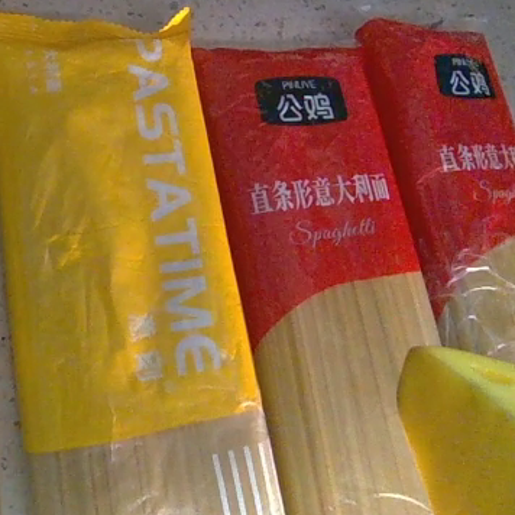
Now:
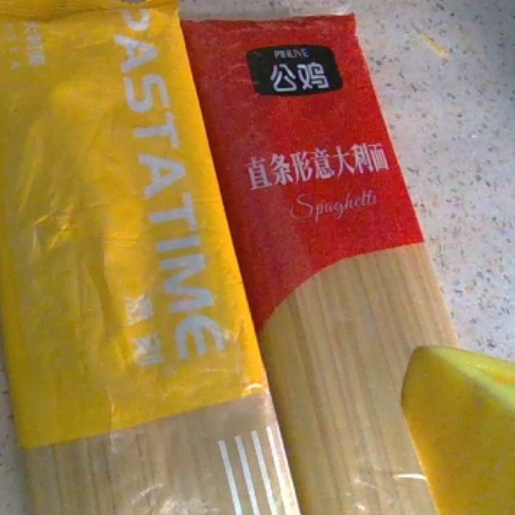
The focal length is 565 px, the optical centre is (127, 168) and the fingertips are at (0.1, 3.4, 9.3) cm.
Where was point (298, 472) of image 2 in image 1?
[287, 486]
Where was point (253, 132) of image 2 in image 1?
[258, 159]
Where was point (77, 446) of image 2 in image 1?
[79, 454]
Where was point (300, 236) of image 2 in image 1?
[298, 261]
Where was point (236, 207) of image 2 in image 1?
[238, 231]
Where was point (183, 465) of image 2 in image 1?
[178, 476]
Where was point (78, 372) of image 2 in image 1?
[83, 384]
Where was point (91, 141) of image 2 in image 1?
[103, 165]
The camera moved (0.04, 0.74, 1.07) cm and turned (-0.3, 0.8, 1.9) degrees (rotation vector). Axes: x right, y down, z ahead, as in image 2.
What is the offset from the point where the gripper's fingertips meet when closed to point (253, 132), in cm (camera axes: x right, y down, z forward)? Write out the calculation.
In image 1: (258, 159)
Lens distortion: small
Corrected for the turn = (258, 159) rotated by (0.3, -0.8, -1.9) degrees = (249, 152)
Parallax in y = 152 - 132 = 20 px
Pixels from centre = 152 - 168 = -16 px
Depth = (focal length × move down - pixels from centre × move ahead) / parallax = (565 × 0.74 - (-16) × 1.07) / 20 = (418.1 - (-17.12)) / 20 = 435.22 / 20 = 21.8 cm
Right of the camera = (x - centre x) × depth / focal length = (253 - 127) × 21.8 / 565 = 4.9 cm
Down from the camera = (y - centre y) × depth / focal length = (132 - 168) × 21.8 / 565 = -1.4 cm
Offset = (right, down, depth) - fingertips = (4.9, -1.4, 21.8) - (0.1, 3.4, 9.3) = (4.8, -4.8, 12.5) cm
Would the fingertips close on that exact spot? no
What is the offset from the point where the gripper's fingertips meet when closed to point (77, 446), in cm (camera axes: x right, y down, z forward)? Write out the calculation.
In image 1: (79, 454)
Lens distortion: small
Corrected for the turn = (79, 454) rotated by (0.3, -0.8, -1.9) degrees = (81, 452)
Parallax in y = 452 - 446 = 6 px, too small to triangulate
Depth ≈ 16.7 cm
Right of the camera = (x - centre x) × depth / focal length = (77 - 127) × 16.7 / 565 = -1.5 cm
Down from the camera = (y - centre y) × depth / focal length = (446 - 168) × 16.7 / 565 = 8.2 cm
Offset = (right, down, depth) - fingertips = (-1.5, 8.2, 16.7) - (0.1, 3.4, 9.3) = (-1.6, 4.8, 7.4) cm
Would the fingertips close on that exact spot? no
